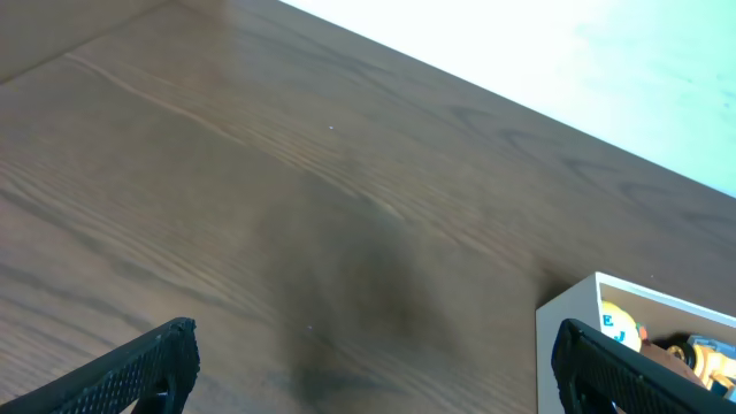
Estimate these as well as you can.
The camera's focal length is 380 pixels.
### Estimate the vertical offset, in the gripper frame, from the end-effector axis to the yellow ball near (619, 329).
16.9 cm down

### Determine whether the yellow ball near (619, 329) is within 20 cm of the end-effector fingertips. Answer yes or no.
no

